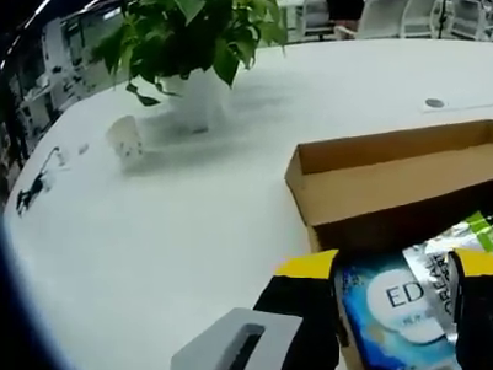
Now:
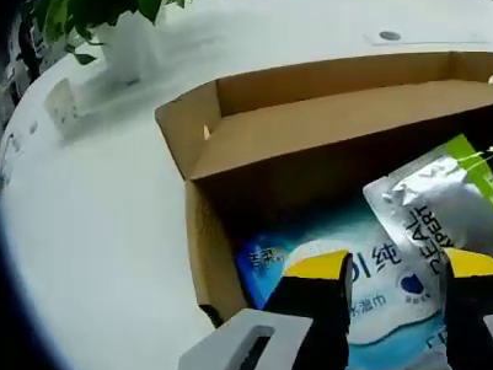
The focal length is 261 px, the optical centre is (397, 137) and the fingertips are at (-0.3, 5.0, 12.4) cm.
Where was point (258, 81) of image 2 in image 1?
[334, 148]
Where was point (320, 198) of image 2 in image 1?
[383, 243]
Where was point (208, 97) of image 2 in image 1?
[297, 161]
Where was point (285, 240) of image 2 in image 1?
[368, 270]
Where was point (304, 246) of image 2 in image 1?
[381, 274]
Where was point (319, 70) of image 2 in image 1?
[384, 141]
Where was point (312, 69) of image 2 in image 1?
[379, 140]
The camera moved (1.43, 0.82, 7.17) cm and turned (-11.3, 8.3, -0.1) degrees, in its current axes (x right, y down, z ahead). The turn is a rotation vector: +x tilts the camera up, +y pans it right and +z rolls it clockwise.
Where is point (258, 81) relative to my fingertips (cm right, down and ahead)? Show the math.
Match in image 1: (334, 148)
Lens distortion: too large to triangulate
Depth by eye ≈ 23.0 cm
Right of the camera ≈ -13.9 cm
Down from the camera ≈ -5.5 cm
From the fingertips = (right, down, depth) - fingertips = (-13.9, -5.5, 23.0) - (-0.3, 5.0, 12.4) = (-13.6, -10.5, 10.6) cm
Between the fingers? no
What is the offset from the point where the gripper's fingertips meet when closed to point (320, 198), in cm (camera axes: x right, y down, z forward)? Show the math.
Match in image 1: (383, 243)
Lens distortion: too large to triangulate
Depth by eye ≈ 15.6 cm
Right of the camera ≈ -4.9 cm
Down from the camera ≈ 3.9 cm
From the fingertips = (right, down, depth) - fingertips = (-4.9, 3.9, 15.6) - (-0.3, 5.0, 12.4) = (-4.6, -1.1, 3.2) cm
Between the fingers? no
